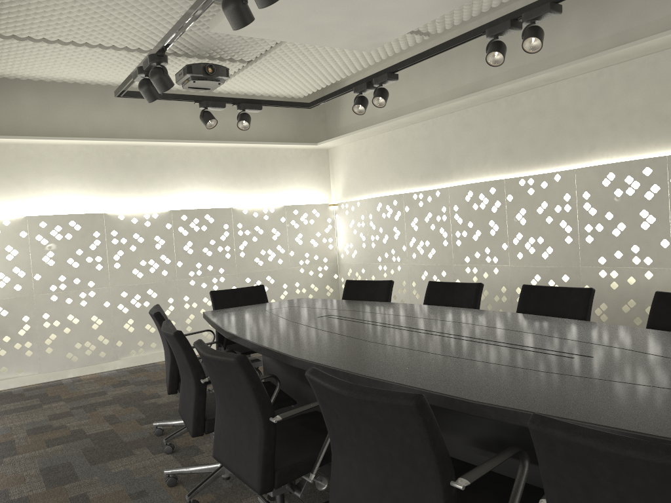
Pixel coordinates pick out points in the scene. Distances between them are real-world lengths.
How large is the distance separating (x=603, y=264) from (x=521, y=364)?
7.36 ft

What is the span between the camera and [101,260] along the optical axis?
506 cm

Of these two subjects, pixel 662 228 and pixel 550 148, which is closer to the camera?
pixel 662 228

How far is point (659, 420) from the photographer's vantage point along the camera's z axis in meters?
1.26

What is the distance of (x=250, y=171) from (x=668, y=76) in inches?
151

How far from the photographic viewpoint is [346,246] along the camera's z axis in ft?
20.3

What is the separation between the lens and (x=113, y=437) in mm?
3399

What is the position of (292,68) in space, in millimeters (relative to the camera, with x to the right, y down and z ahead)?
(-360, -1537, 4876)

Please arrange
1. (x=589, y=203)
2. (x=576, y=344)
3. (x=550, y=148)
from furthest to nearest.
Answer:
1. (x=550, y=148)
2. (x=589, y=203)
3. (x=576, y=344)

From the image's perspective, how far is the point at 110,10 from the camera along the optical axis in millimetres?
3407

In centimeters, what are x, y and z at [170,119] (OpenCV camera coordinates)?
(-157, -126, 553)

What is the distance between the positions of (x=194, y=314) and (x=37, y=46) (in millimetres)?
2629

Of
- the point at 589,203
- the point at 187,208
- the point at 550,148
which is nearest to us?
the point at 589,203

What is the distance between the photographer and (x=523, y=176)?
13.8 ft

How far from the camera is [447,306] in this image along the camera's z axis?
3.17 meters

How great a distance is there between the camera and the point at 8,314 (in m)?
4.66

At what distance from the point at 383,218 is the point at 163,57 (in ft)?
10.1

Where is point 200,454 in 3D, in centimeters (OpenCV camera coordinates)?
(-70, 106, 303)

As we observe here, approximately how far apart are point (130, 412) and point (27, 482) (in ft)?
3.43

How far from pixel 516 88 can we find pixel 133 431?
3.38 metres

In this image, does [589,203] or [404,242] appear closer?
[589,203]

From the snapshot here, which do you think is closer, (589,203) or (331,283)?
(589,203)

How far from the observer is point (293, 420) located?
2283 millimetres
